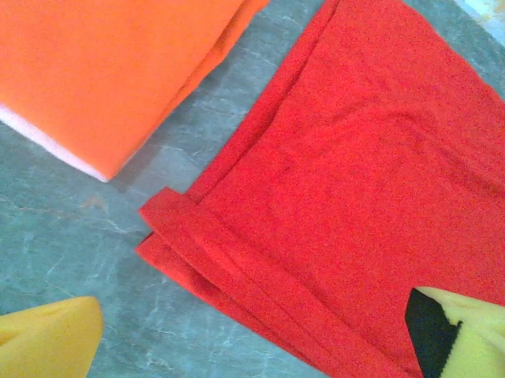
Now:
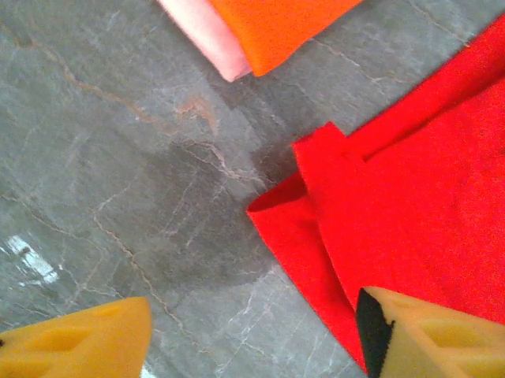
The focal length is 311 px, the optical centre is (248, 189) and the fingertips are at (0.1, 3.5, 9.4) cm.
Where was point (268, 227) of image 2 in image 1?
[151, 254]
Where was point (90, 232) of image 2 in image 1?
[45, 290]
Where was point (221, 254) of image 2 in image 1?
[130, 279]
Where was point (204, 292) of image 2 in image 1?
[125, 306]
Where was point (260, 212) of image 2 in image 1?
[139, 248]
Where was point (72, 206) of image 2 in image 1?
[31, 278]
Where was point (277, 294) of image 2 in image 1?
[172, 294]
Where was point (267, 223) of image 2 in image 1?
[146, 252]
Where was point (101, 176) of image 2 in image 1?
[45, 255]
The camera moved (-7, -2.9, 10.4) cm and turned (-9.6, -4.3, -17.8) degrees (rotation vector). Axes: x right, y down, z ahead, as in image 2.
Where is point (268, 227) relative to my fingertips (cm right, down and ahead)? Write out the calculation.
Same point in image 1: (151, 254)
Lens distortion: small
Corrected for the turn = (151, 254) rotated by (9.6, 4.3, 17.8) degrees = (170, 173)
Disparity in x = 170 - 268 = -98 px
Pixels from centre = 170 - 248 = -78 px
Depth = (focal length * move right - pixels from centre * move ahead) / disparity = (311 * (-7) - (-78) * 10.4) / (-98) = (-2177 - (-811.2)) / (-98) = -1365.8 / (-98) = 13.9 cm
Right of the camera = (x - centre x) * depth / focal length = (268 - 248) * 13.9 / 311 = 0.9 cm
Down from the camera = (y - centre y) * depth / focal length = (227 - 189) * 13.9 / 311 = 1.7 cm
From the fingertips = (right, down, depth) - fingertips = (0.9, 1.7, 13.9) - (0.1, 3.5, 9.4) = (0.8, -1.8, 4.5) cm
Would the fingertips close on that exact spot? no
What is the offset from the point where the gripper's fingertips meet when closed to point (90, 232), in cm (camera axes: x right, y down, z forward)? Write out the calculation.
Same point in image 1: (45, 290)
Lens distortion: small
Corrected for the turn = (45, 290) rotated by (9.6, 4.3, 17.8) degrees = (69, 174)
Disparity in y = 174 - 232 = -58 px
Pixels from centre = 174 - 189 = -15 px
Depth = (focal length * move down - pixels from centre * move ahead) / disparity = (311 * (-2.9) - (-15) * 10.4) / (-58) = (-901.9 - (-156)) / (-58) = -745.9 / (-58) = 12.9 cm
Right of the camera = (x - centre x) * depth / focal length = (90 - 248) * 12.9 / 311 = -6.6 cm
Down from the camera = (y - centre y) * depth / focal length = (232 - 189) * 12.9 / 311 = 1.8 cm
From the fingertips = (right, down, depth) - fingertips = (-6.6, 1.8, 12.9) - (0.1, 3.5, 9.4) = (-6.7, -1.7, 3.5) cm
Would the fingertips close on that exact spot? no
